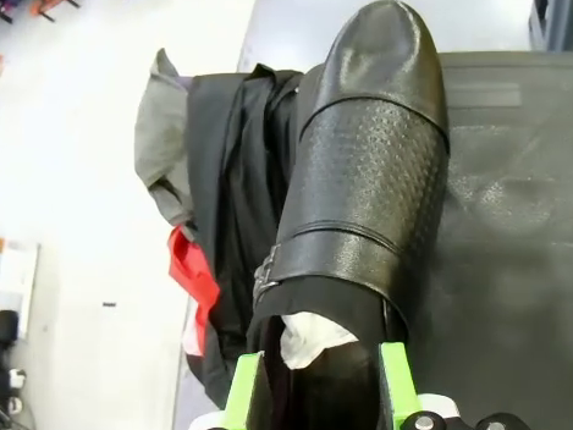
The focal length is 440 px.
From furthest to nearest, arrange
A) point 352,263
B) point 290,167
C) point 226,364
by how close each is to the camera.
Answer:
point 226,364 > point 290,167 > point 352,263

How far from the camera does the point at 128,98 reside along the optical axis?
6.736 ft

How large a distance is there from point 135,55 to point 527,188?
7.459 feet

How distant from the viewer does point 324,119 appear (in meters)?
0.219

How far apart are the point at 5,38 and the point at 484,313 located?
14.637ft

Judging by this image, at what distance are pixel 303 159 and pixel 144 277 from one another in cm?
162.4

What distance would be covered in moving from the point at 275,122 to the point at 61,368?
6.016 ft

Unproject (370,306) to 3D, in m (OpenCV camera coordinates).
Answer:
(0.033, 0.036, 0.171)

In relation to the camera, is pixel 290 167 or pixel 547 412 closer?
pixel 547 412

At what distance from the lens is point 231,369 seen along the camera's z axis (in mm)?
787

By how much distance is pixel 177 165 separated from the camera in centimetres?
72.9

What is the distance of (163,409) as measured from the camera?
151.9cm

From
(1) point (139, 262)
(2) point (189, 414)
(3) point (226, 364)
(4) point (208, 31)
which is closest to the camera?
(3) point (226, 364)

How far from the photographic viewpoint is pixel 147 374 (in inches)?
62.73

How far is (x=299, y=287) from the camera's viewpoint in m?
0.180

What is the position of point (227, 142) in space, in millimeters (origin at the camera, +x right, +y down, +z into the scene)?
(-90, -111, 669)

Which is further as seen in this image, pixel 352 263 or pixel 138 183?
pixel 138 183

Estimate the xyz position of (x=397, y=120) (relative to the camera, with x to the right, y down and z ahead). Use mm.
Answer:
(52, -46, 205)

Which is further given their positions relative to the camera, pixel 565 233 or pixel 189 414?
pixel 189 414

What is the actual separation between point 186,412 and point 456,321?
1465 millimetres

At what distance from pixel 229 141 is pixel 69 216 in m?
1.734

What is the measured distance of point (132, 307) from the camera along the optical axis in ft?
5.611

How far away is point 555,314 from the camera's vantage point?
20.7 centimetres
